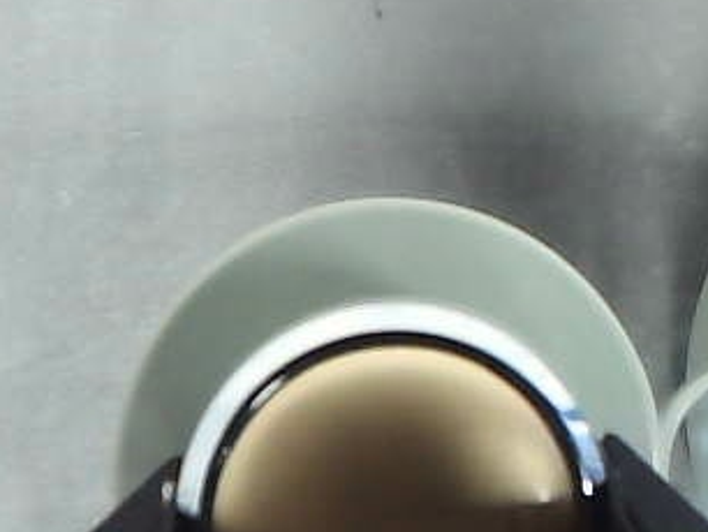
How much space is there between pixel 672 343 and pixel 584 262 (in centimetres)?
4.7

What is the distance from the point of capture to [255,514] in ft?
0.349

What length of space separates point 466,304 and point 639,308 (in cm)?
31.4

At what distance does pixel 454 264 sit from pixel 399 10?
0.347m

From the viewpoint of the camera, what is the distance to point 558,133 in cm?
43.3

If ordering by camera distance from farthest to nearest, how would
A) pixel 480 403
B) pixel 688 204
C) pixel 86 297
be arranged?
pixel 86 297 > pixel 688 204 > pixel 480 403

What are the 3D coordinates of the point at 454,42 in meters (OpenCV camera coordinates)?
(0.043, -0.096, 0.446)

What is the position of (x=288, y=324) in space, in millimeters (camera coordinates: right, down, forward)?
(-8, 7, 121)

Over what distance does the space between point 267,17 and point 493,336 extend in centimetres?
37.4

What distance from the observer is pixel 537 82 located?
0.438 meters

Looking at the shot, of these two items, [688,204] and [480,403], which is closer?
[480,403]

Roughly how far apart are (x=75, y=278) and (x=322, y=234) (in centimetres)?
34.3

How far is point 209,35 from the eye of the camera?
1.515 feet

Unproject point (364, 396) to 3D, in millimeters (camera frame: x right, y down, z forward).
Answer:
(1, 13, 106)

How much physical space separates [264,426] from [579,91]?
35.6 cm

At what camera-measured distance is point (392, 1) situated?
0.453 metres

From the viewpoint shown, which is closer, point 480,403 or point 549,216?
point 480,403

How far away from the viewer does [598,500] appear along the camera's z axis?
11.2 cm

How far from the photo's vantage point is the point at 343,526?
10.6cm

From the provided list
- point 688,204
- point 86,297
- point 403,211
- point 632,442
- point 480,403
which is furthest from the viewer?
point 86,297

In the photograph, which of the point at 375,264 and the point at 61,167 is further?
the point at 61,167

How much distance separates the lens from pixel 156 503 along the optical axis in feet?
0.364

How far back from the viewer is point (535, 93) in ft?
1.436
